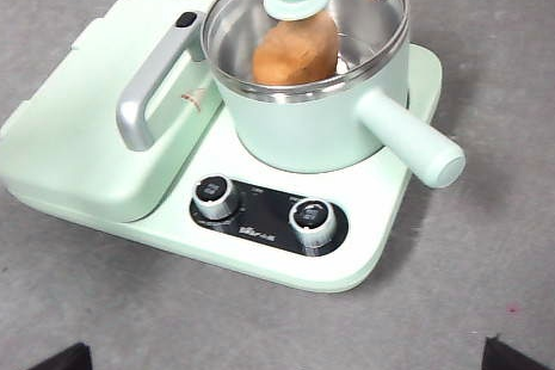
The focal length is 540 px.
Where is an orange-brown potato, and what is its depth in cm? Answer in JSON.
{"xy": [296, 50], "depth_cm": 39.8}
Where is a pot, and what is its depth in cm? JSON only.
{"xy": [313, 124], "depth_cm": 38.8}
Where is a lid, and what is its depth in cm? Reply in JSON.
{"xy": [306, 5], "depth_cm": 37.1}
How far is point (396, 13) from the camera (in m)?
0.394
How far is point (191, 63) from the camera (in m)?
0.466
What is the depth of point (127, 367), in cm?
43.3
